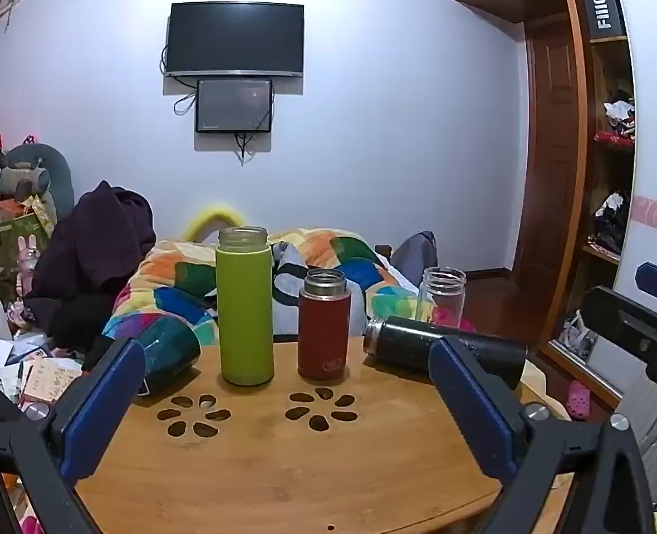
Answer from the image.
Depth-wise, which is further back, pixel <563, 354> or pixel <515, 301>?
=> pixel <515, 301>
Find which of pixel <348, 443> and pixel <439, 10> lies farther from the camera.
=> pixel <439, 10>
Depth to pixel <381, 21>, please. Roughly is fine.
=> about 1.7m
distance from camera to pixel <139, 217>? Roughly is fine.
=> about 1.0m
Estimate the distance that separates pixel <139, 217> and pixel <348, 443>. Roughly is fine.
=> about 1.0m
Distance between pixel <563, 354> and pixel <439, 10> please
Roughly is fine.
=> about 2.2m
